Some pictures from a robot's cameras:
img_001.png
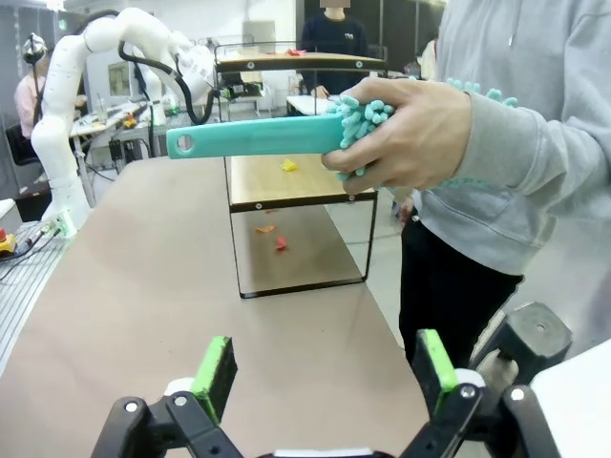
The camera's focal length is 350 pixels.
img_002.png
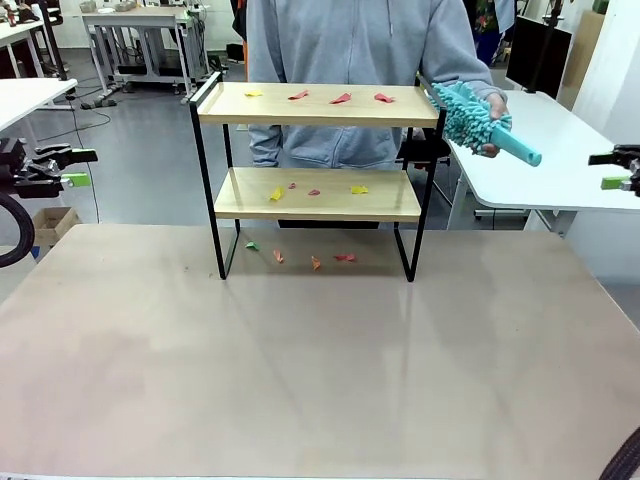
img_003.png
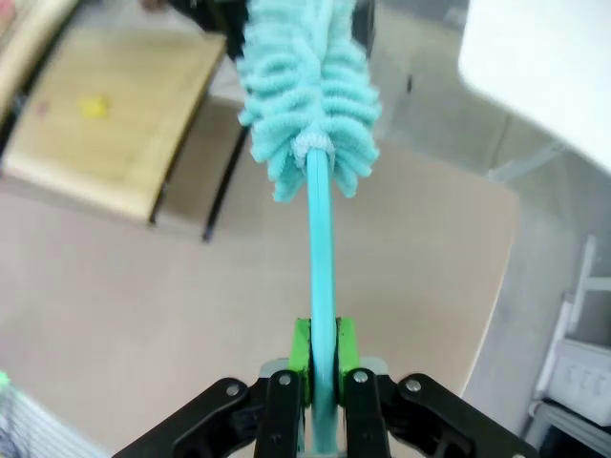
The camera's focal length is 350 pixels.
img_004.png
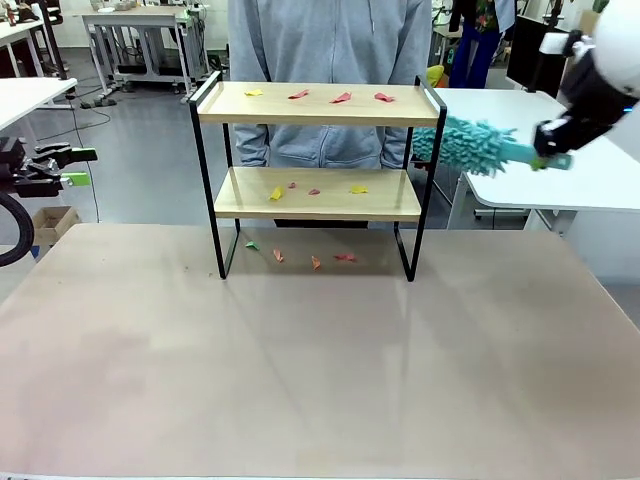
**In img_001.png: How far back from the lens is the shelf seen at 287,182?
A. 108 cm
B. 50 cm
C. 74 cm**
B. 50 cm

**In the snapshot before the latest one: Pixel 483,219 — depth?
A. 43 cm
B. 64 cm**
A. 43 cm

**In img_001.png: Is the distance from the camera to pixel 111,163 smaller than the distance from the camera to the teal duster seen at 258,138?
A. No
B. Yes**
A. No

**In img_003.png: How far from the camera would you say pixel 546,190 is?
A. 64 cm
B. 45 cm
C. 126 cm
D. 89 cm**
C. 126 cm

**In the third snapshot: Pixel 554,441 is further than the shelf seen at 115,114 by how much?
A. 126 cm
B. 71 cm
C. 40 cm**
B. 71 cm

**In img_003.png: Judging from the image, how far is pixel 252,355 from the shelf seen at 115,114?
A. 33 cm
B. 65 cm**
A. 33 cm

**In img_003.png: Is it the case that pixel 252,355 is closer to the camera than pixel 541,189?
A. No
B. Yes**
B. Yes

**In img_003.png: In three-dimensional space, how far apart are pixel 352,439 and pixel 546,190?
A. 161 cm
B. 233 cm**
A. 161 cm

